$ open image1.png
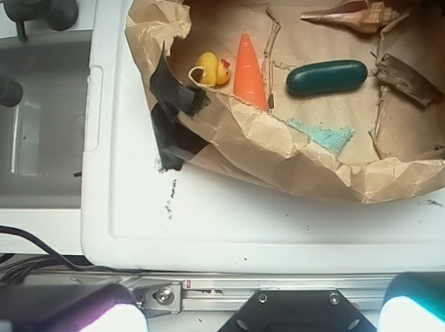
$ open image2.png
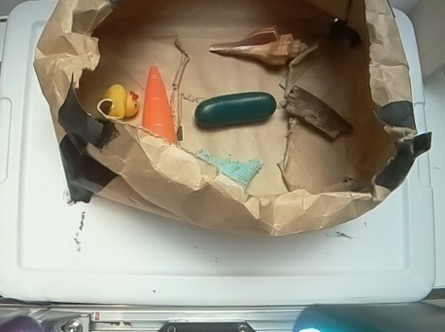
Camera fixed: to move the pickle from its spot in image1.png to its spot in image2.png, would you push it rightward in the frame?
No.
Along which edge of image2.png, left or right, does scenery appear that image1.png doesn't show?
Right.
